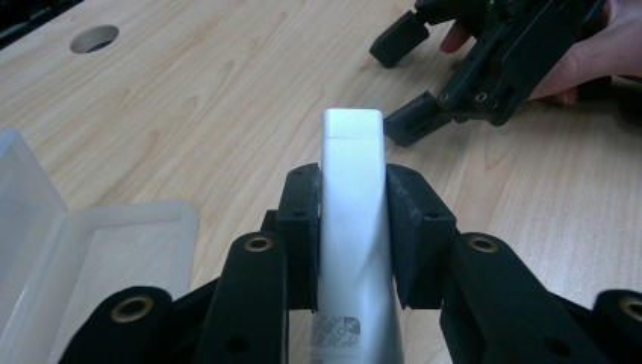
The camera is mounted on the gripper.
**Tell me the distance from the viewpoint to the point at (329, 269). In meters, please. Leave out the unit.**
0.082

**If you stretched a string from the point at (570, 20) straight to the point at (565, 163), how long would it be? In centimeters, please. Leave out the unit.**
8.4

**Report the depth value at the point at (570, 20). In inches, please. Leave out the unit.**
5.9

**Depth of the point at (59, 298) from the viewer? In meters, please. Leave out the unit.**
0.176

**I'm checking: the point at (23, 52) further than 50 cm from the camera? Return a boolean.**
False

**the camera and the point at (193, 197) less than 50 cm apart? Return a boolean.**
True

